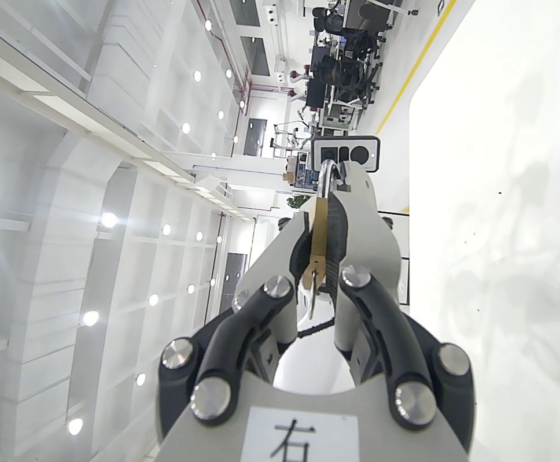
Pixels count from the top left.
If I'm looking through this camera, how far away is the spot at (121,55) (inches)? The z-distance from the camera to the spot at (121,55) is 125.6 inches.
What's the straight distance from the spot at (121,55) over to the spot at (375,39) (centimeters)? The distance separating the spot at (121,55) and the spot at (375,39) is roughly 338.4 centimeters.
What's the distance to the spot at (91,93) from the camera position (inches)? In this image, the depth of the spot at (91,93) is roughly 122.8 inches.
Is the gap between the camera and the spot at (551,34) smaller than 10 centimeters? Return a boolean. false
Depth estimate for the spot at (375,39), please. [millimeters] The range from the camera to the spot at (375,39) is 3692 millimeters.
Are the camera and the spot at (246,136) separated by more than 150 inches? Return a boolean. true
